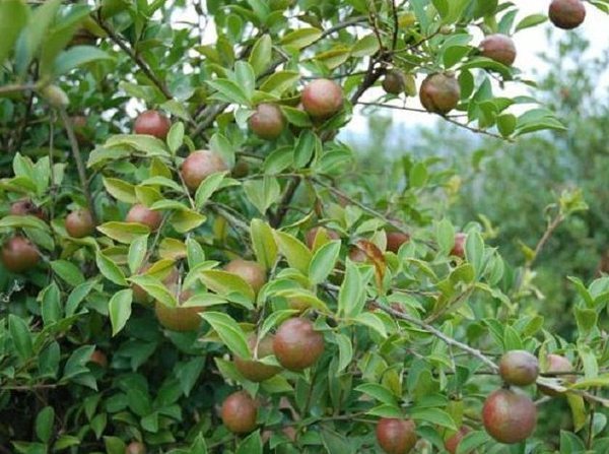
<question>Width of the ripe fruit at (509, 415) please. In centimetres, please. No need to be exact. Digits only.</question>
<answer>4</answer>
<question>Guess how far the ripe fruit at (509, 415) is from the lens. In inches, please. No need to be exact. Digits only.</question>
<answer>38</answer>
